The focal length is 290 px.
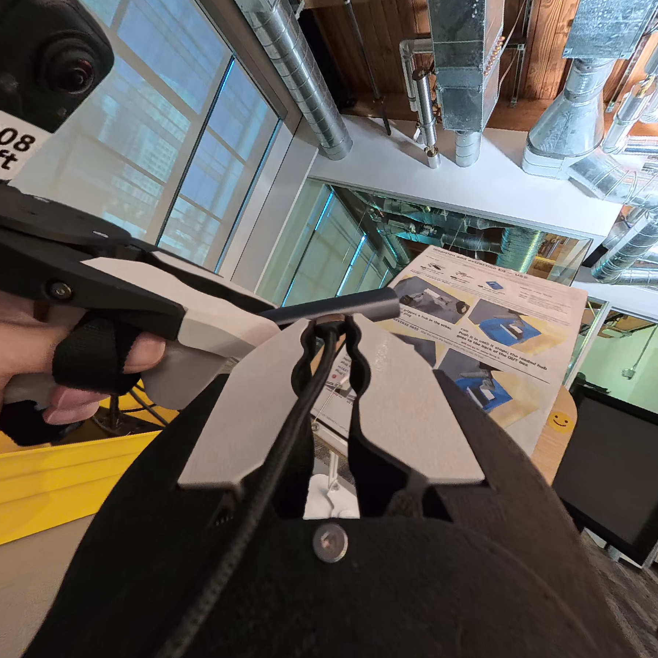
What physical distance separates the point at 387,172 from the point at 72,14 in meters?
3.41

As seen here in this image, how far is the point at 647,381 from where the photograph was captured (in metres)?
3.50

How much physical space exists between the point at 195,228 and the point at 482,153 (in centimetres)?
285.8

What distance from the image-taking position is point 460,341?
1.412 ft

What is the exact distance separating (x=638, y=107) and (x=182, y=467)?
272.7 cm

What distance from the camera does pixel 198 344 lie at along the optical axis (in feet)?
0.40

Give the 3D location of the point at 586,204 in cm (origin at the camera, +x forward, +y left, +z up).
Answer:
(229.4, -201.3, 97.2)

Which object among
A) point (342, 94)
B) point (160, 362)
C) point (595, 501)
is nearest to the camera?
point (160, 362)

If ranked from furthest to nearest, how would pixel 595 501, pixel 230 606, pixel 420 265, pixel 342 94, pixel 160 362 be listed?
pixel 342 94 → pixel 595 501 → pixel 420 265 → pixel 160 362 → pixel 230 606

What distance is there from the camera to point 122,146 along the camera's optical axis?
2.37 m

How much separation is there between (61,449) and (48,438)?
12.3 centimetres

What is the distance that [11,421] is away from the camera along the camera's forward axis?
141mm

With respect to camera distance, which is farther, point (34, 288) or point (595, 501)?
point (595, 501)

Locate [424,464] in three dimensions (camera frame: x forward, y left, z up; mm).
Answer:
(66, -22, -31)

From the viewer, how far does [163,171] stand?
2.67 m

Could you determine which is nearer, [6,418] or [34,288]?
[34,288]

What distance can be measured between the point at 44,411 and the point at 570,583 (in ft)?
0.67

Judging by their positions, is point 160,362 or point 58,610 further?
point 160,362

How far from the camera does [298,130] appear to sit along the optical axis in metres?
3.52

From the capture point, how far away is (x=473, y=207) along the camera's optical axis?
2659 mm

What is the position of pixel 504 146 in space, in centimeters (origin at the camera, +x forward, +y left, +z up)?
(263.2, -155.8, 161.9)

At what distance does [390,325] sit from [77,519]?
1.440 feet

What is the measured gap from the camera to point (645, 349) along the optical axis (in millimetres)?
4109
